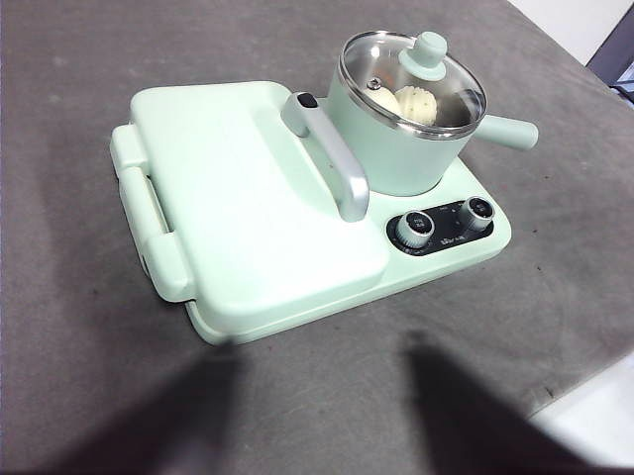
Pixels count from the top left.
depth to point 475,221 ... 46.3 centimetres.
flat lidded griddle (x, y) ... 239,187
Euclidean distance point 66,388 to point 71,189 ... 19.9 centimetres.
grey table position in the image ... 80,119
